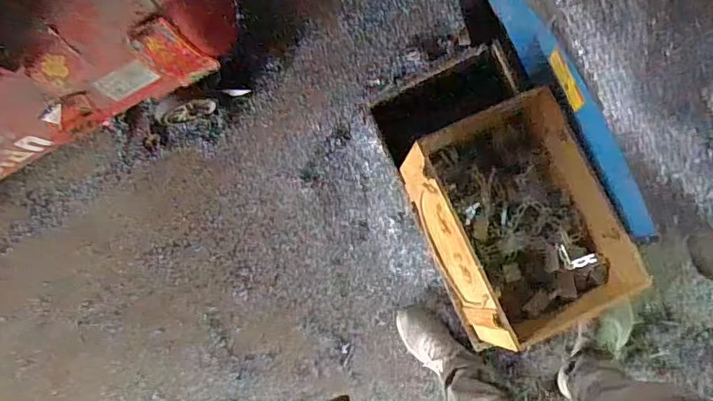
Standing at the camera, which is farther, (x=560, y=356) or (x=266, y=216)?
(x=266, y=216)

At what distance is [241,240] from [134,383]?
0.507 meters

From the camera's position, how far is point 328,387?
137.6cm

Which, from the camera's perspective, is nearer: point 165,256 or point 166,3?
point 166,3

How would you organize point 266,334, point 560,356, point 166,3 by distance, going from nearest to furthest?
point 166,3 < point 560,356 < point 266,334

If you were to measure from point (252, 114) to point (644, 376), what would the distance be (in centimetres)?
118.0

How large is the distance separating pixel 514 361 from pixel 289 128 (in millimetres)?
834

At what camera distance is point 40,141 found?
118.0 cm

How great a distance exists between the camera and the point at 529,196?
950 millimetres

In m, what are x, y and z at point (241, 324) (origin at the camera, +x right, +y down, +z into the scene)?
(-0.312, 0.337, 1.434)

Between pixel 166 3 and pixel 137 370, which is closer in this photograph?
pixel 166 3

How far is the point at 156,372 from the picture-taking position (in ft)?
4.877

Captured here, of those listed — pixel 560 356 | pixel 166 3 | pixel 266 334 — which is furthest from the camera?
pixel 266 334

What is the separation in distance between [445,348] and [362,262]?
304 mm

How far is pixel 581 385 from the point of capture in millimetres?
1074

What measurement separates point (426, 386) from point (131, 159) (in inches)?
40.01

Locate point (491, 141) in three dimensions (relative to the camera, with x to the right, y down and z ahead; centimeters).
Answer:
(25.8, -11.3, 100.7)

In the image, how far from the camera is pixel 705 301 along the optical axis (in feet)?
4.060

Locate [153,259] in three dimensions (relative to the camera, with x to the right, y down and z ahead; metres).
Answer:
(-0.570, 0.166, 1.483)

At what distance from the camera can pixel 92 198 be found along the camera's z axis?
1.551 m

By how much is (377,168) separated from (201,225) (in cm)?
52.4

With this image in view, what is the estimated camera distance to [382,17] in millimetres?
1428

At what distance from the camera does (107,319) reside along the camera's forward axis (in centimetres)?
148.0
